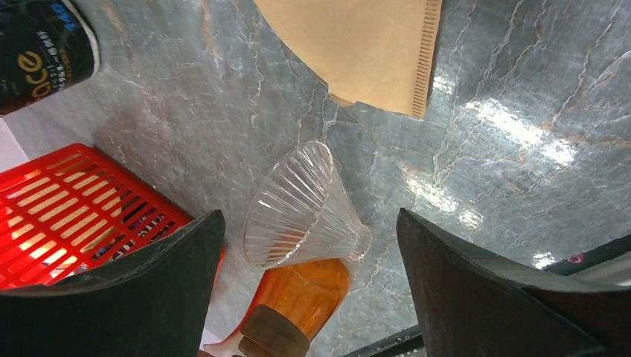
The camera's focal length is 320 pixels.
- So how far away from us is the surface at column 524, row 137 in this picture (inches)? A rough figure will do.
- 6 inches
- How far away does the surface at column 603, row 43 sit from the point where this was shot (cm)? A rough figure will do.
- 12 centimetres
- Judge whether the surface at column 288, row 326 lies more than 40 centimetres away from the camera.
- no
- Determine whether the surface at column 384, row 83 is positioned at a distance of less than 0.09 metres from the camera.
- no
